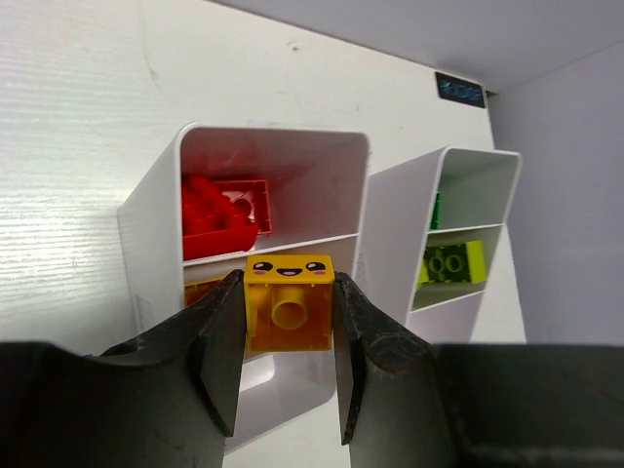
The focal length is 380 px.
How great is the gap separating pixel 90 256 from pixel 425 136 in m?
0.360

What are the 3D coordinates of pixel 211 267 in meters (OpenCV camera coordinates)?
(-0.039, 0.012, 0.159)

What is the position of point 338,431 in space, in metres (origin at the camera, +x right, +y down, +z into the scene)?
(0.028, 0.161, 0.316)

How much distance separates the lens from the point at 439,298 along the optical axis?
10.86 inches

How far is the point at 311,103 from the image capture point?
34.1 centimetres

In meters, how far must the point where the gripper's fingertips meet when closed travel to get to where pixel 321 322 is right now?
0.021

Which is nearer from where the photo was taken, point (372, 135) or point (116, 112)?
point (116, 112)

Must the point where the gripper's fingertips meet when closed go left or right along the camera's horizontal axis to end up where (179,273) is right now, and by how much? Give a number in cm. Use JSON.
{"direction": "left", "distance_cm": 4.2}

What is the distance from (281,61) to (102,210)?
194 millimetres

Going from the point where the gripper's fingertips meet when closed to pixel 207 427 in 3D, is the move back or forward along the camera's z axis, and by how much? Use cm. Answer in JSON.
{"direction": "back", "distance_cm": 6.5}

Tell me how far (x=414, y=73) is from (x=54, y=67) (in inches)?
14.09

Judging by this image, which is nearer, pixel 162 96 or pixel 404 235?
pixel 404 235

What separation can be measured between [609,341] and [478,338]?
0.611 feet

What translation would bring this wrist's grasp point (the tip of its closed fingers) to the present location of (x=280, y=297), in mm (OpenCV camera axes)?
(-3, 5, -13)

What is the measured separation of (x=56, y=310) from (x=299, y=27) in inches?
11.82

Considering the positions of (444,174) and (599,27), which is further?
(599,27)

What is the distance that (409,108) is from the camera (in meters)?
0.422

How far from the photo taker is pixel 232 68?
0.299 metres

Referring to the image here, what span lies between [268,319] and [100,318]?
0.142 meters

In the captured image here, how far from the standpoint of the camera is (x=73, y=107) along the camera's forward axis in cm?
23.2

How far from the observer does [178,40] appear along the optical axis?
10.87 inches

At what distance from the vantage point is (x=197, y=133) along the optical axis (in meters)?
0.137

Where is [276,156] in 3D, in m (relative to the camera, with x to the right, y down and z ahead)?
(-0.014, -0.039, 0.186)

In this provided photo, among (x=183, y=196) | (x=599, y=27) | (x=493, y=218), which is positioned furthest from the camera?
(x=599, y=27)

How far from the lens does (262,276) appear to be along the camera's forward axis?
13.6 centimetres

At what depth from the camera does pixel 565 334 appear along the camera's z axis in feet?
1.700

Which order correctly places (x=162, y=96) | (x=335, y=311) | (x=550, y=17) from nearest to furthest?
(x=335, y=311) < (x=162, y=96) < (x=550, y=17)
